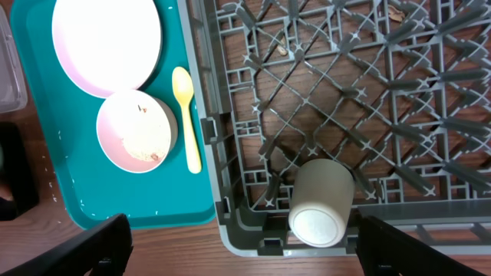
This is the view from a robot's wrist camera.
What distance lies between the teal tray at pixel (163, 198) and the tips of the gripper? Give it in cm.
35.4
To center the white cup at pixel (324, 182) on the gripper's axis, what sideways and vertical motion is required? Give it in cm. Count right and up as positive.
(8.8, -8.7)
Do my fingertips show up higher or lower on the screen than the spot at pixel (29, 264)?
higher
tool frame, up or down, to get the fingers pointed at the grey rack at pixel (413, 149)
down
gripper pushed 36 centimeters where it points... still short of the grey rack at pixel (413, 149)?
no
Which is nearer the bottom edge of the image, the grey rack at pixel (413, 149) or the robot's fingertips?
the robot's fingertips
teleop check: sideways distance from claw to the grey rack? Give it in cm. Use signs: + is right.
20.8
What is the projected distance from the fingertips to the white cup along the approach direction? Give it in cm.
15.5
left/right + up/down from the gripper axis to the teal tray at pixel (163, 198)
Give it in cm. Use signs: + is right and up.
(-13.6, -19.5)
